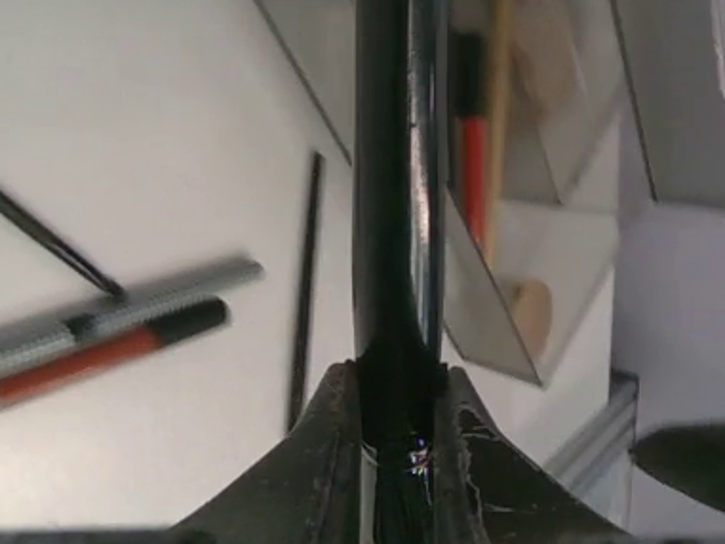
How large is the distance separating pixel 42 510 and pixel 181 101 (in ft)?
0.532

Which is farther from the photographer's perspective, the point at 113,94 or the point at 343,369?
the point at 113,94

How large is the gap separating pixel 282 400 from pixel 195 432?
54 mm

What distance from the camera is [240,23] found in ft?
1.122

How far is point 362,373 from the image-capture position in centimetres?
13.3

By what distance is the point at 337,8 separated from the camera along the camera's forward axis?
0.266 meters

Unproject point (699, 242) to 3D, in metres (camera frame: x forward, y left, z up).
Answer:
(0.725, -0.306, 0.027)

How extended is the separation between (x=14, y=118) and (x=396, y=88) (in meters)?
0.198

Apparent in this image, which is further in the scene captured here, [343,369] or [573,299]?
[573,299]

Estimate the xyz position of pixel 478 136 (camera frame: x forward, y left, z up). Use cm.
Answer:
(38.2, -5.5, 6.4)

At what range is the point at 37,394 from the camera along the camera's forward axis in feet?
0.937

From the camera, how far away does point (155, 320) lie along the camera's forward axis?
0.321m

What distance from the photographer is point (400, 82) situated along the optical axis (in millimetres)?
117

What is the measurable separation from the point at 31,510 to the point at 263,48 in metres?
0.205

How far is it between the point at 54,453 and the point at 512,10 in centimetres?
32.0

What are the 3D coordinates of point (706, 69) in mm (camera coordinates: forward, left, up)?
(359, -155, 91)

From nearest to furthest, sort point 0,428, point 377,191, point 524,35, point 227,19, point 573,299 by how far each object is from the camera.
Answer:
1. point 377,191
2. point 0,428
3. point 227,19
4. point 524,35
5. point 573,299

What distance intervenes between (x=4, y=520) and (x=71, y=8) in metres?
0.179

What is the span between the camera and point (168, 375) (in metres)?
0.341

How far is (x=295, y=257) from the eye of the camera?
39.2cm

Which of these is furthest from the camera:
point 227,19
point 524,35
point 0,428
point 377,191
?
point 524,35

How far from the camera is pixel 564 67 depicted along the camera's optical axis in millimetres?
488
